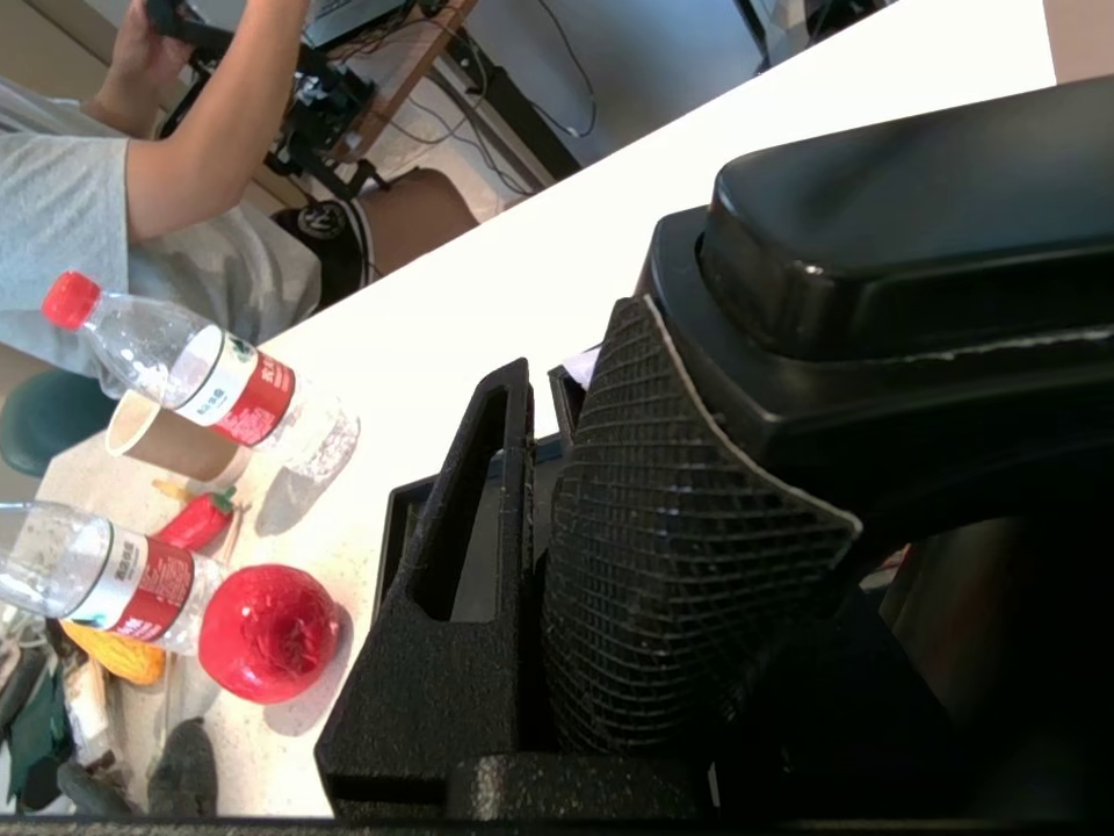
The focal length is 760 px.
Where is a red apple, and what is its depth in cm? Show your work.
Pixel: (267, 633)
Edge pixels: (245, 700), (294, 568)
Span in the image = √((294 - 245)² + (700 - 568)²) = 141 px
Real span ≈ 7.7 cm
Distance = focal length · real span / span in the image = 760 · 7.7 / 141 = 41.5 cm
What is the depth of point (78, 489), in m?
0.85
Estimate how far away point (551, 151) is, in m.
1.47
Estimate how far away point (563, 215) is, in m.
0.52
